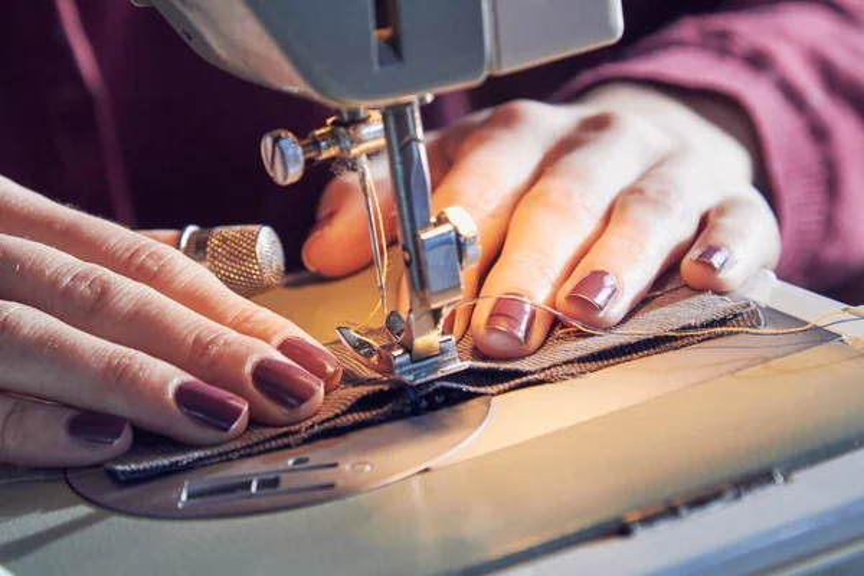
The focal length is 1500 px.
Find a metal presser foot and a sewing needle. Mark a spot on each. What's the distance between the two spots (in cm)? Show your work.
Metal presser foot: at (416, 235), depth ≈ 30.8 cm
Sewing needle: at (373, 225), depth ≈ 32.4 cm
Difference in the image plane ≈ 1.0 cm
Depth difference = 32.4 − 30.8 = 1.6 cm
Distance = √(difference in the image plane² + depth difference²) = √(1.0² + 1.6²) = 1.9 cm
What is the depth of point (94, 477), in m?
0.30
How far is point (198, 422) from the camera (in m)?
0.31
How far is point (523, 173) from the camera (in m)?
0.40
